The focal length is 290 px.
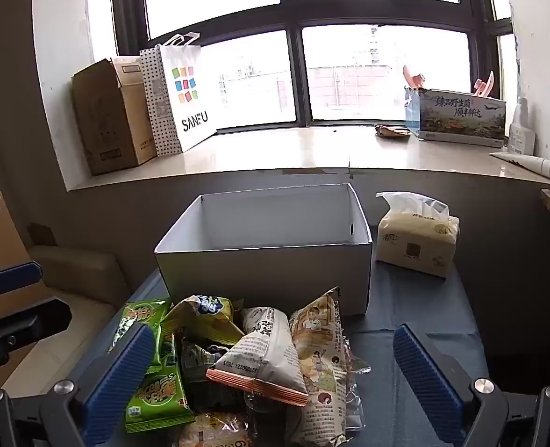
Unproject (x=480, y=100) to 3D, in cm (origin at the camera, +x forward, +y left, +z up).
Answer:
(64.4, -61.5, 38.3)

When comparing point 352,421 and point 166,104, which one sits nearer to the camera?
point 352,421

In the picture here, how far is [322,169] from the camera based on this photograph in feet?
1.919

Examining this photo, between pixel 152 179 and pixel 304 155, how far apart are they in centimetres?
39.5

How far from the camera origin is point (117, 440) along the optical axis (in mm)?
229

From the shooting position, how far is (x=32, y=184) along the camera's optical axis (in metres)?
0.866

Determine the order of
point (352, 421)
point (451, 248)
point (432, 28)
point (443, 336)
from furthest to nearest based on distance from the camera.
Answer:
point (432, 28)
point (451, 248)
point (443, 336)
point (352, 421)

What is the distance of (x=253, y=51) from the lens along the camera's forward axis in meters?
1.018

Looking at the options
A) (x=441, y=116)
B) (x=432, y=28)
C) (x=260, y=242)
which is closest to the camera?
(x=260, y=242)

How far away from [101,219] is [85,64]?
63.1cm

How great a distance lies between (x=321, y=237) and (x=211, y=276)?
25.5 centimetres

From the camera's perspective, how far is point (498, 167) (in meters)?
0.526

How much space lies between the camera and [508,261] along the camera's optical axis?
533 mm

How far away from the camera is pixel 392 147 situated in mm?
692

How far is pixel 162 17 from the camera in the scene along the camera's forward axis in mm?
1005

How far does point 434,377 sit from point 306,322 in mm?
222

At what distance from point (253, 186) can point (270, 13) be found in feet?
2.551

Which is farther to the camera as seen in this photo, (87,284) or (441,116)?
(87,284)

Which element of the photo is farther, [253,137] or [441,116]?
[253,137]

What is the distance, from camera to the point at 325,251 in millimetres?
341

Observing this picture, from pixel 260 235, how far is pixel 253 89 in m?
0.789

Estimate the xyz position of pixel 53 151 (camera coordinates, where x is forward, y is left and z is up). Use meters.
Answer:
(0.751, 0.757, 0.263)

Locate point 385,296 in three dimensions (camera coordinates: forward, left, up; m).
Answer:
(0.409, -0.170, -0.110)
